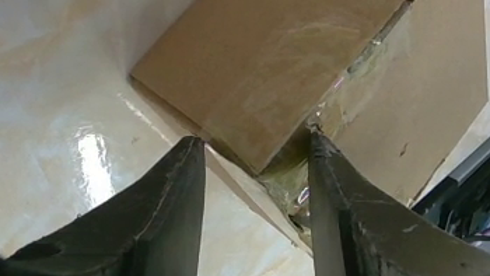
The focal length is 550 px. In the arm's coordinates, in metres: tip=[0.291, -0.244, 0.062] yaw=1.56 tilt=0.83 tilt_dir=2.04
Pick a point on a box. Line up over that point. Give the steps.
Box: pixel (342, 25)
Spot straight below the gripper: (254, 149)
Offset right in the picture ≈ 0.032 m
Offset up in the picture ≈ 0.027 m
Picture right, in the arm's axes = (cos(yaw), sin(yaw)) = (cos(1.56), sin(1.56)) = (0.011, 1.000)
Picture up, in the arm's axes = (-sin(yaw), cos(yaw)) = (-1.000, 0.011)
Move = offset right × picture right + offset up × picture up = 0.032 × (0.011, 1.000) + 0.027 × (-1.000, 0.011) = (-0.027, 0.032) m
New position = tip + move = (0.291, -0.244) + (-0.027, 0.032) = (0.264, -0.212) m
Length of the move = √((-0.027)² + 0.032²) = 0.042 m
Already lined up (within 0.02 m)? 0.042 ≥ 0.02, so no
